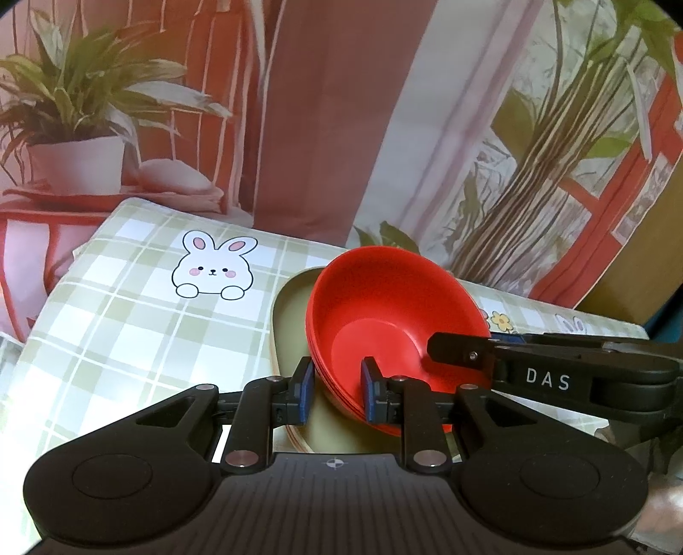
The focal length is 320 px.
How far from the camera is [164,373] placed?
176 millimetres

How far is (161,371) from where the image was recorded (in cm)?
17.6

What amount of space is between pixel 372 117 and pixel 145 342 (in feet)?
0.83

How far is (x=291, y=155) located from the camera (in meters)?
0.28

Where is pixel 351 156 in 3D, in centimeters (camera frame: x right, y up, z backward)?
(1.2, 11.5, -28.1)

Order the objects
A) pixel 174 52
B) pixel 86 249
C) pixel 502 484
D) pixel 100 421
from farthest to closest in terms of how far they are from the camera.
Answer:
pixel 86 249, pixel 174 52, pixel 100 421, pixel 502 484

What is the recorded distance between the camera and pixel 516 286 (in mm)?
398

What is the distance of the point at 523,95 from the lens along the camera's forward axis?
0.689 feet

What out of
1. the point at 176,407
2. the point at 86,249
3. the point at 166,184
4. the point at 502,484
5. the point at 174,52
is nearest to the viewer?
the point at 502,484

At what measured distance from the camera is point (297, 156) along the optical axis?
0.925 feet

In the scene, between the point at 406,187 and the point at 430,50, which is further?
the point at 406,187

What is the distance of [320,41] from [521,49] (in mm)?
169

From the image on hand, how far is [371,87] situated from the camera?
0.22m

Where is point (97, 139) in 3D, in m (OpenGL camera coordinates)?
(-0.246, 0.143, -0.224)

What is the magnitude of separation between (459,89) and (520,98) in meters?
0.06

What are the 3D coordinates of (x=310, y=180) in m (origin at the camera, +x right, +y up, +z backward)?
(-0.029, 0.099, -0.305)

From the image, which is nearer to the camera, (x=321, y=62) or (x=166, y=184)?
(x=321, y=62)

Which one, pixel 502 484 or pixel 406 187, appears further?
pixel 406 187

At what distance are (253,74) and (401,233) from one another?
0.24 meters

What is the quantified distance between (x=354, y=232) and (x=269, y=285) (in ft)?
0.46

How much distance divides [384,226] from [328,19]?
0.757ft

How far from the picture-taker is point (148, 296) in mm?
214

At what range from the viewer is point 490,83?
20.7cm
